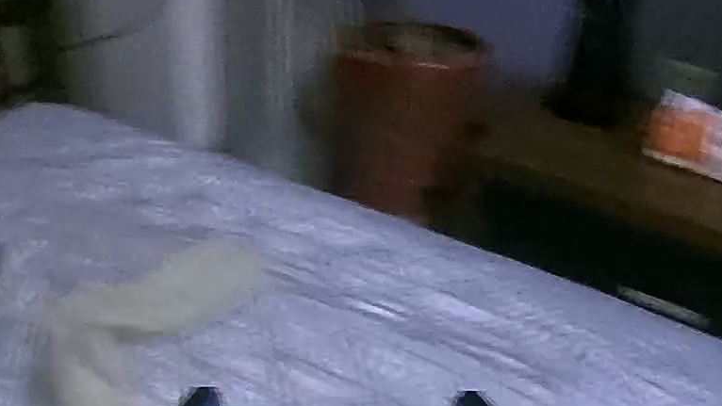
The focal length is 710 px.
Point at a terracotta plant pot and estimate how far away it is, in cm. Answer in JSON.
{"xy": [403, 78], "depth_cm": 94.2}
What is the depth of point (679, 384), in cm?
36.4
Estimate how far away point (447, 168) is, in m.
1.002
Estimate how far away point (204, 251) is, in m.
0.467
